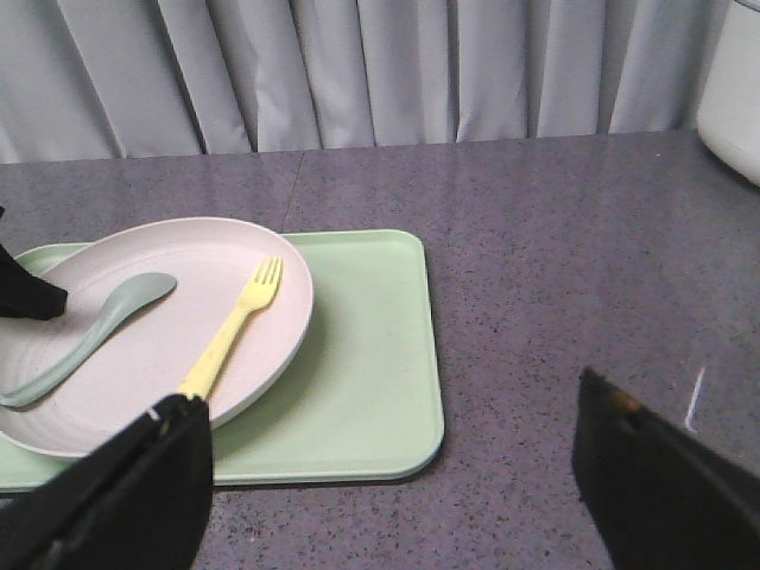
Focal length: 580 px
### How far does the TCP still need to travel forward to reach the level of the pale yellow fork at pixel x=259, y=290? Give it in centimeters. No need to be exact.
For the fingertips to be even with the pale yellow fork at pixel x=259, y=290, the arm must advance 34 cm.

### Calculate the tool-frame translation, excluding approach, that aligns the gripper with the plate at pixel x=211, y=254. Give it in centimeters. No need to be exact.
In gripper coordinates, pointing the fingers straight at the plate at pixel x=211, y=254 calls for a shift of 15 cm left and 9 cm down.

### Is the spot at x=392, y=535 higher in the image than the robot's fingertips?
No.

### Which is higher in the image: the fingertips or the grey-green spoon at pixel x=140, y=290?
The grey-green spoon at pixel x=140, y=290 is higher in the image.

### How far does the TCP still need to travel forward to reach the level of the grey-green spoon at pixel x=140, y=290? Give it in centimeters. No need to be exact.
For the fingertips to be even with the grey-green spoon at pixel x=140, y=290, the arm must advance 35 cm.

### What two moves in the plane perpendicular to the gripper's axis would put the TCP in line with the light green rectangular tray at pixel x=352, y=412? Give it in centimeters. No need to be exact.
In gripper coordinates, pointing the fingers straight at the light green rectangular tray at pixel x=352, y=412 calls for a shift of 2 cm left and 15 cm down.

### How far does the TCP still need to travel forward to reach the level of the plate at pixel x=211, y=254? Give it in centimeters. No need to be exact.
For the fingertips to be even with the plate at pixel x=211, y=254, the arm must advance 38 cm.

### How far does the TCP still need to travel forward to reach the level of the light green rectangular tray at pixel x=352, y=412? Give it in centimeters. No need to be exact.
For the fingertips to be even with the light green rectangular tray at pixel x=352, y=412, the arm must advance 22 cm.

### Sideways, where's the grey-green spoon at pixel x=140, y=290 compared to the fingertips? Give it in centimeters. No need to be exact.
The arm's lateral step to align the jaws with the grey-green spoon at pixel x=140, y=290 is 20 cm left.

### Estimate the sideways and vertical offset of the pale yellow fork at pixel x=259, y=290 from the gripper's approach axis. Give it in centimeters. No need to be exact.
The sideways and vertical offset from the gripper's axis to the pale yellow fork at pixel x=259, y=290 is 10 cm left and 11 cm down.

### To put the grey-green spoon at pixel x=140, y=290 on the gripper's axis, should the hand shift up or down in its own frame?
In gripper coordinates, pointing straight at the grey-green spoon at pixel x=140, y=290 requires the gripper to move down.

